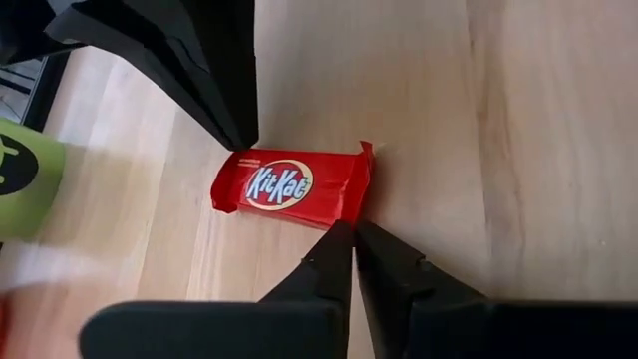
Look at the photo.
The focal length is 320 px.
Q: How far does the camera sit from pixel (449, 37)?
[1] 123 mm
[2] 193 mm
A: [1] 123 mm
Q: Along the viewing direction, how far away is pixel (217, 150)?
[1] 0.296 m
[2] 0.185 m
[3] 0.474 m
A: [2] 0.185 m
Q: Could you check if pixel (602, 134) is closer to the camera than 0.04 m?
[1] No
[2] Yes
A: [1] No
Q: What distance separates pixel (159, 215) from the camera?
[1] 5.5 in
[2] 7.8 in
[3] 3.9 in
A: [2] 7.8 in
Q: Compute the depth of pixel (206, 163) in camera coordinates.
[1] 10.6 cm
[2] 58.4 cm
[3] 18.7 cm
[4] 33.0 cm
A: [3] 18.7 cm
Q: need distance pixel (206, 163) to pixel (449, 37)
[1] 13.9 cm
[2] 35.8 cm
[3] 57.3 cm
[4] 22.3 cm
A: [1] 13.9 cm
